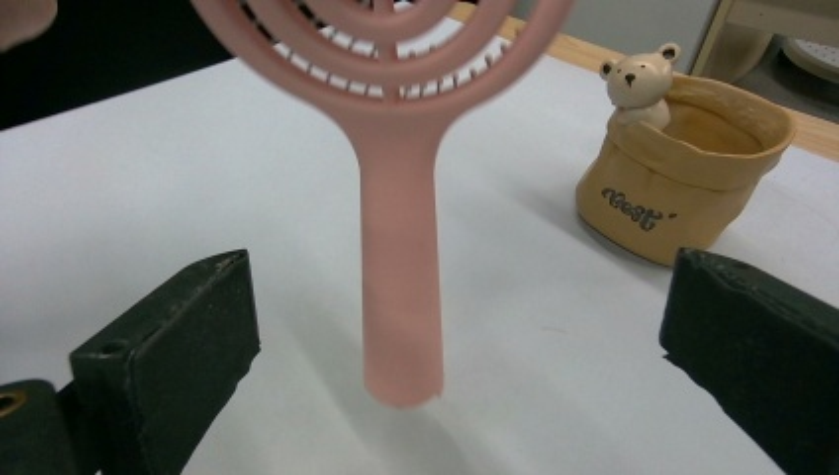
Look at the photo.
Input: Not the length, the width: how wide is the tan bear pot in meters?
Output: I'd estimate 0.073 m.
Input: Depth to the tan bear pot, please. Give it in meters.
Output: 0.202 m or so.
